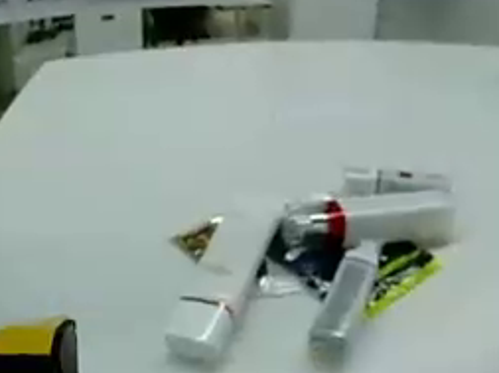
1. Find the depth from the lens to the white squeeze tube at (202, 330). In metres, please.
Roughly 0.248 m
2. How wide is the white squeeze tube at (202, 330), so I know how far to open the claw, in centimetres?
Roughly 4.4 cm
